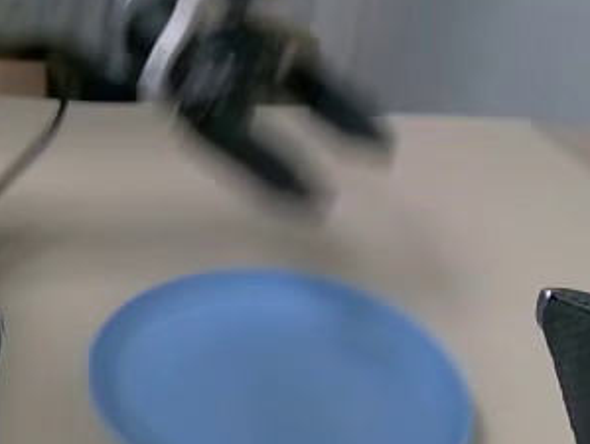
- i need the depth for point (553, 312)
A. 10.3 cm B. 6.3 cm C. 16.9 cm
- A
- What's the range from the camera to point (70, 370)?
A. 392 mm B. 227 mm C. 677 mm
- A
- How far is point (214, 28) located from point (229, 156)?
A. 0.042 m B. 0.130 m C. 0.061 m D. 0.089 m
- C
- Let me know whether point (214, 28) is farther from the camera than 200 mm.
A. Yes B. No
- A
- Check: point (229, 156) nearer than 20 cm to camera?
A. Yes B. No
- B
